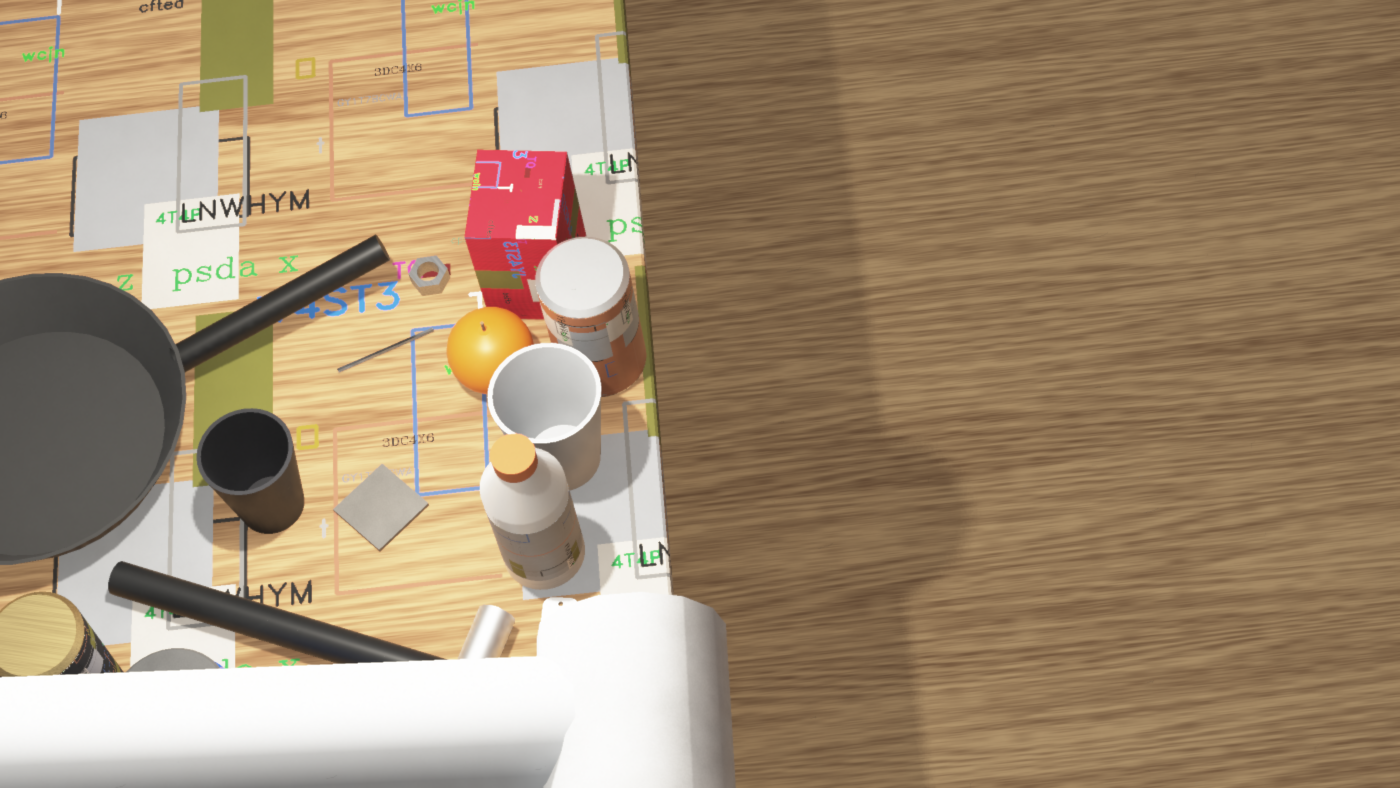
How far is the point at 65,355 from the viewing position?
6.321 ft

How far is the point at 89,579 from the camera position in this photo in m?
1.839

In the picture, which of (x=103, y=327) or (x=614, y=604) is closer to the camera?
(x=614, y=604)

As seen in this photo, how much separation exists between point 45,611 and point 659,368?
109.7 centimetres

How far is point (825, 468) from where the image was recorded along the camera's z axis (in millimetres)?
2631

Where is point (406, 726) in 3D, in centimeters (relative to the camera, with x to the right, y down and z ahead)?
(-15.2, 17.2, 133.1)

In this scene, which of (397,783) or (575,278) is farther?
(575,278)

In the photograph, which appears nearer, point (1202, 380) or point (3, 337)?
point (3, 337)

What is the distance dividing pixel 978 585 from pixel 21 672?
1136 mm

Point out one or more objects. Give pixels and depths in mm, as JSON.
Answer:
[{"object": "box", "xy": [519, 222], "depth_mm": 1817}, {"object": "cup", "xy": [251, 464], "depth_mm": 1845}]

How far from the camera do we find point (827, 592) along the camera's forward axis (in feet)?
8.412

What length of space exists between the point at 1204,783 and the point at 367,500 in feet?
3.192

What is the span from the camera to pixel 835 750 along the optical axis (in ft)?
8.147

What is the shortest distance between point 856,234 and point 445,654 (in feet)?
3.588

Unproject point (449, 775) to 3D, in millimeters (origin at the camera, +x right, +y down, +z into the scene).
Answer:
(-130, 198, 1335)

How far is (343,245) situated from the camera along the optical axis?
6.423 ft

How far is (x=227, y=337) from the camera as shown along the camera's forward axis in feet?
6.139

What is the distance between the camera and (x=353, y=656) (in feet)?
5.797
